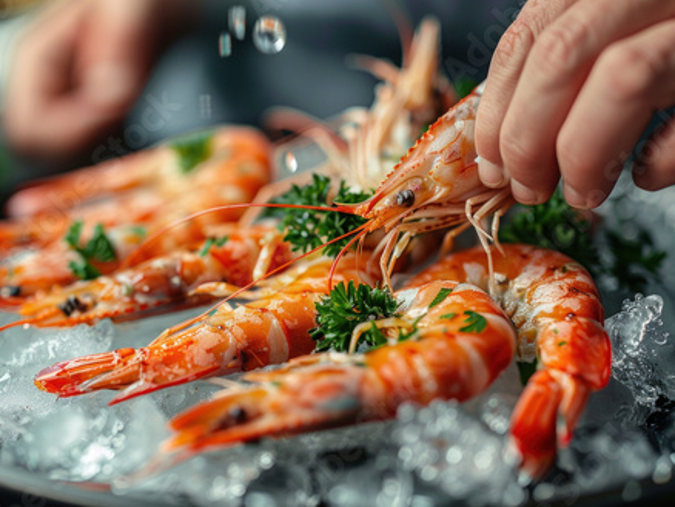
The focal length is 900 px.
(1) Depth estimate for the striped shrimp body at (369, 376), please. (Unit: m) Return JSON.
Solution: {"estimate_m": 0.211}
